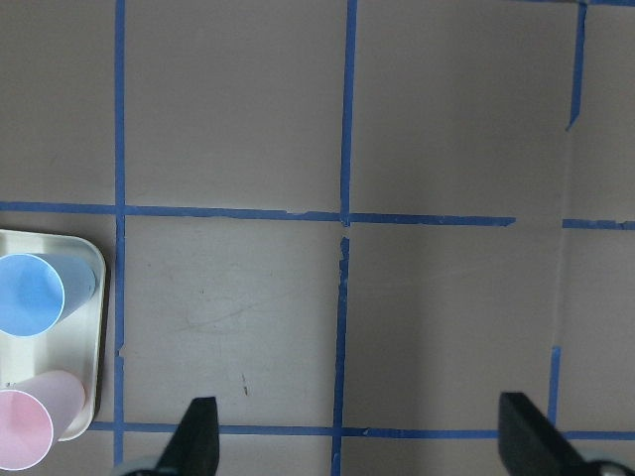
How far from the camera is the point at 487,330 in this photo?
0.510 metres

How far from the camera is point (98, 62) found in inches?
18.80

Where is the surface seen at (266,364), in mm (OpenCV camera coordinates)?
(-59, 138, 508)

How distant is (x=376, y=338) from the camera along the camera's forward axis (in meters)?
0.508

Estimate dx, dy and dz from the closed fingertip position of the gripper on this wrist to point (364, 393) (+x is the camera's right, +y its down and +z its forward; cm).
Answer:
(3.7, 11.3, 35.2)

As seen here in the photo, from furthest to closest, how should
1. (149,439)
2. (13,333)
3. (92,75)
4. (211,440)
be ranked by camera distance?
(149,439) > (92,75) > (13,333) > (211,440)

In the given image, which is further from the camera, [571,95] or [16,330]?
[571,95]

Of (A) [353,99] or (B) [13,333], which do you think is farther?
(A) [353,99]

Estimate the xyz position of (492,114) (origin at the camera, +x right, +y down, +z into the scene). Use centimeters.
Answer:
(18.4, -13.4, 49.1)

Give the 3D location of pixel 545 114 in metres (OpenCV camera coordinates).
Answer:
(0.241, -0.134, 0.493)

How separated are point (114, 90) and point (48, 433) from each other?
0.356 m

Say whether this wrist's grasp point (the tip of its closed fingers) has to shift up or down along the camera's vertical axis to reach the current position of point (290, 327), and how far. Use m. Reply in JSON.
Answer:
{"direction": "down", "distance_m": 0.039}

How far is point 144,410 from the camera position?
1.670ft

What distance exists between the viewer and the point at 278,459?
516mm

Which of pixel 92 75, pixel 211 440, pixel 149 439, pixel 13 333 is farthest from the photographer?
pixel 149 439

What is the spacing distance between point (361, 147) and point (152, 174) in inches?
8.82

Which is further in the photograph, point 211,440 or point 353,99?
point 353,99

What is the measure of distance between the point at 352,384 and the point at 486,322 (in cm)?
16.3

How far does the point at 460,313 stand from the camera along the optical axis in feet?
1.667

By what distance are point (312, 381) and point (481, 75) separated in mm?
377

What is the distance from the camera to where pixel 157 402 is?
50.9cm

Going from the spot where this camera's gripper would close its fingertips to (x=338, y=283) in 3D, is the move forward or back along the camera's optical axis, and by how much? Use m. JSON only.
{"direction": "forward", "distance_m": 0.342}

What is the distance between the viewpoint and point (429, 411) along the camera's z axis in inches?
20.31

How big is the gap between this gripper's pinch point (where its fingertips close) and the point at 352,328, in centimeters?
34.9

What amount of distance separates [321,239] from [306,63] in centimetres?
18.6

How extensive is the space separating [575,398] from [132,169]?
551 mm

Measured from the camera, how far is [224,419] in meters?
0.512
